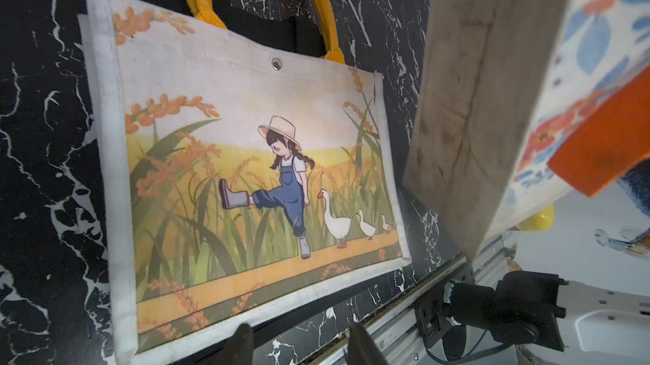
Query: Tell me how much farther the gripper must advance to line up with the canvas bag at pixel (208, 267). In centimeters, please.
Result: 9.1 cm in the pointing direction.
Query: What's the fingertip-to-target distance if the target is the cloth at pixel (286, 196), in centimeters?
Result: The cloth at pixel (286, 196) is 16.5 cm away.
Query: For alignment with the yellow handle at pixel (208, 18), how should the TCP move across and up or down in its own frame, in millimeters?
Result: Go 79 mm left and 122 mm up.
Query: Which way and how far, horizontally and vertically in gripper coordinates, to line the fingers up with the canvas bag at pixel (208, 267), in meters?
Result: Move the gripper 0.075 m left and 0.049 m down.
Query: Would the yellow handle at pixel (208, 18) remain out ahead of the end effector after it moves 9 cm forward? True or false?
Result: True.
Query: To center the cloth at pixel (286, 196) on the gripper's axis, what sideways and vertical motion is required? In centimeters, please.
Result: The alignment correction needed for the cloth at pixel (286, 196) in the gripper's own frame is 1.6 cm left and 2.4 cm down.
